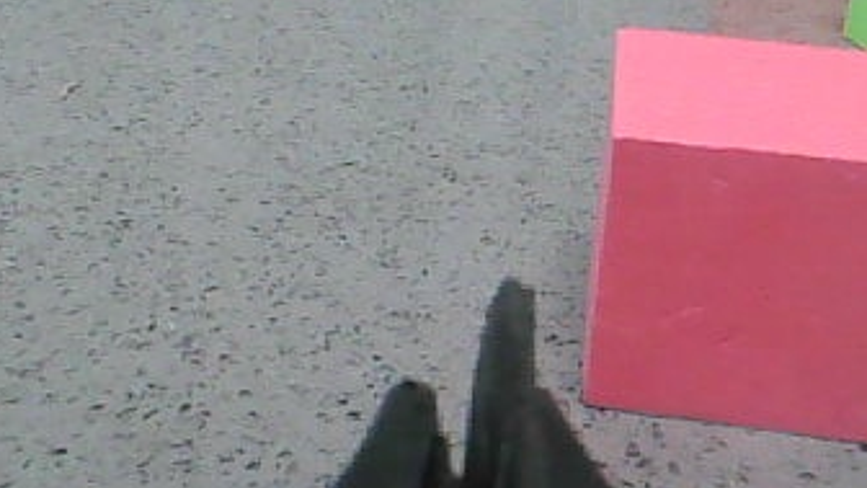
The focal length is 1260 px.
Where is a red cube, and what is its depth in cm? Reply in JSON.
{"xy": [762, 231], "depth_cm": 23.4}
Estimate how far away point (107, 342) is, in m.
0.265
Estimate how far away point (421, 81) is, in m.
0.408
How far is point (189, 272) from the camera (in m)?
0.293
